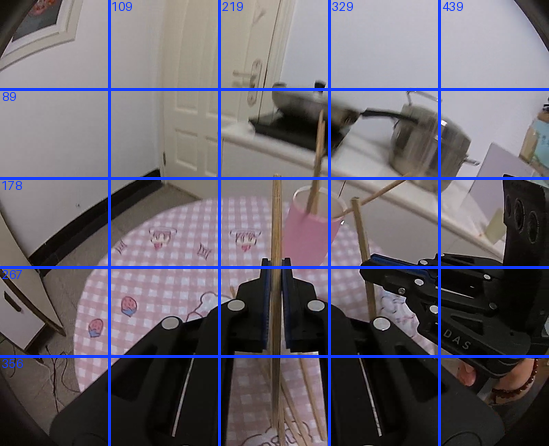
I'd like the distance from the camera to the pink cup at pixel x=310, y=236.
0.289 m.
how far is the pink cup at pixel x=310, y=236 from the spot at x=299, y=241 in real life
0.021 m.
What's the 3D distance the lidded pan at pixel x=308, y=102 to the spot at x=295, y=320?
0.599 m.
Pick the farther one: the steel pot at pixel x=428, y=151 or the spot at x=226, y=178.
The spot at x=226, y=178.
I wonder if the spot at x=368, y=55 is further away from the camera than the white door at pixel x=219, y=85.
Nope.
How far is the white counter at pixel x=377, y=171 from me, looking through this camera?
0.578 m.
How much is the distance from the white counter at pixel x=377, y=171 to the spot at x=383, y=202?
0.130 m.
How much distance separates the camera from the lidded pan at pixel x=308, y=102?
0.549 m.
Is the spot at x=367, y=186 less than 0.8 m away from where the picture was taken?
Yep.
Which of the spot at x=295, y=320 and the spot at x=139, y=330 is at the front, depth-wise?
The spot at x=295, y=320.
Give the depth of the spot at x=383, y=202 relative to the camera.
0.497 m.
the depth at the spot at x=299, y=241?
0.302 m.
